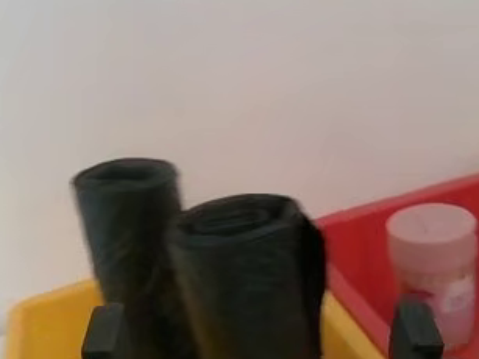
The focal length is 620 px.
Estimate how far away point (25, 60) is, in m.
0.407
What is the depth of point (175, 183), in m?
0.298
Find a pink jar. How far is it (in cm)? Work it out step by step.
Position in the image: (432, 236)
Edges: (395, 276), (475, 276)
Size in pixels = 475 - 395 = 80 px
Physical size ≈ 4.9 cm
Distance = focal length · physical size / size in pixels = 620 · 4.9 / 80 = 38.0 cm
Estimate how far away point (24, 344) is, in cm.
38.5
